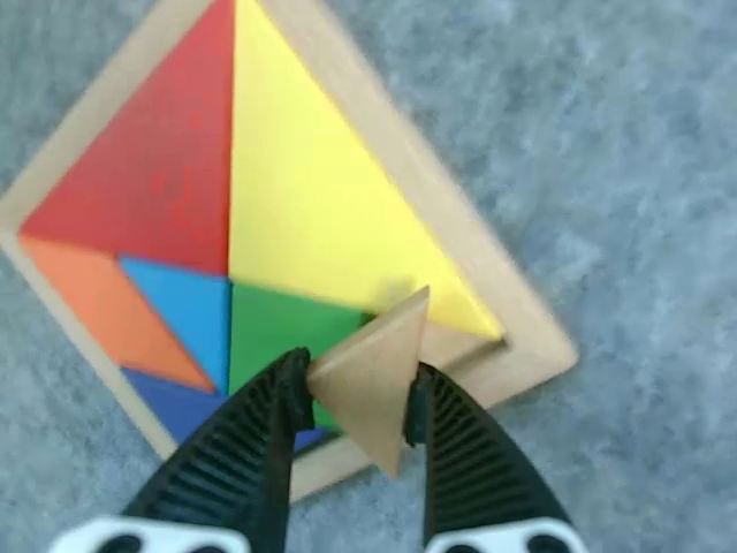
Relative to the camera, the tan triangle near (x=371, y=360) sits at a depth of 0.111 m.
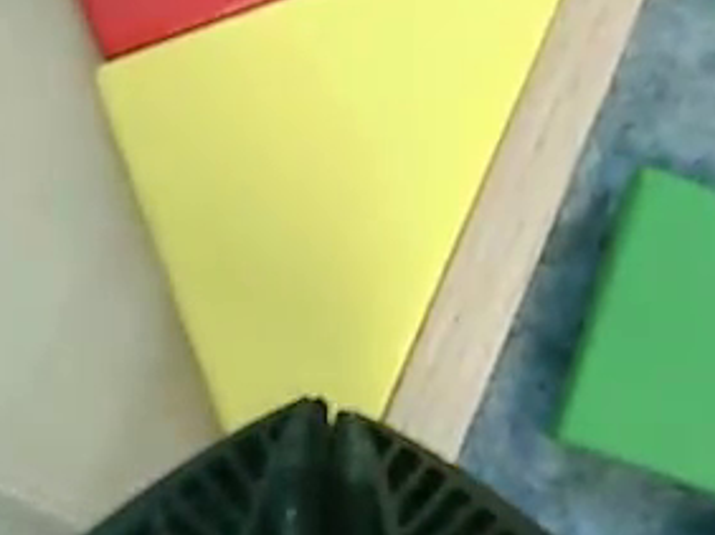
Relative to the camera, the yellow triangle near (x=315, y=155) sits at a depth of 0.140 m.
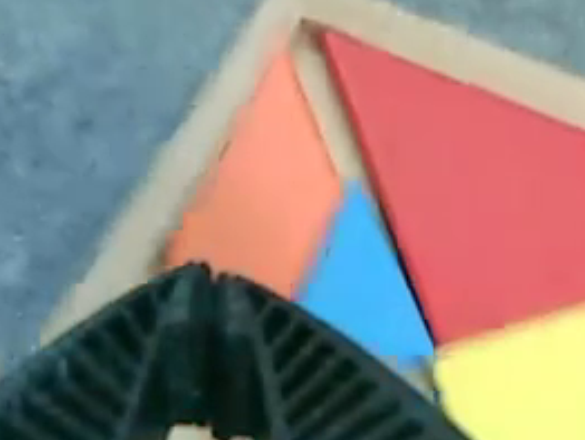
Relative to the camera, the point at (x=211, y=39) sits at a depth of 0.208 m.
